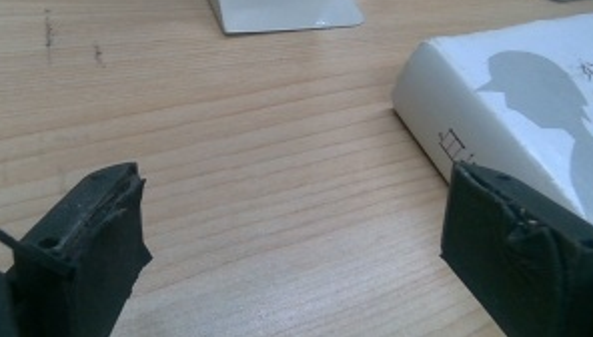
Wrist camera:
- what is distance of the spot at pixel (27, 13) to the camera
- 19.4 cm
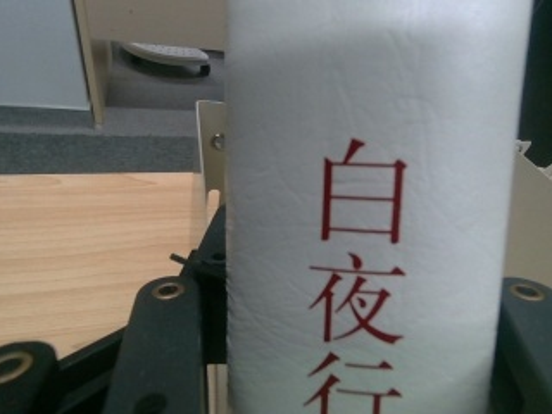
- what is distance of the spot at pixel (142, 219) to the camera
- 33.7 cm
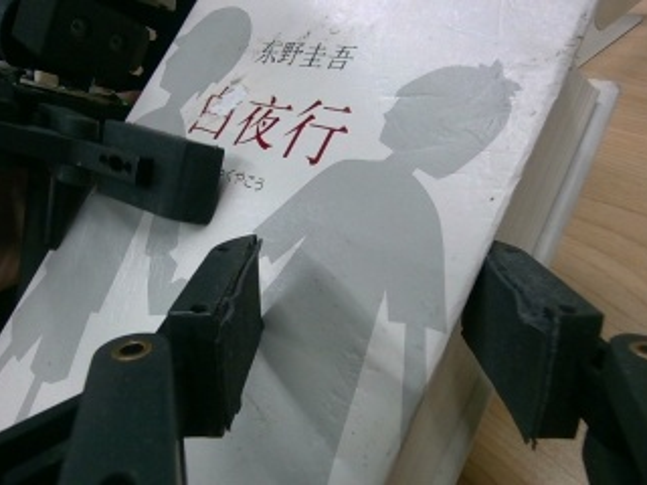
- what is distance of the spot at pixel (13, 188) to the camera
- 20.7 cm
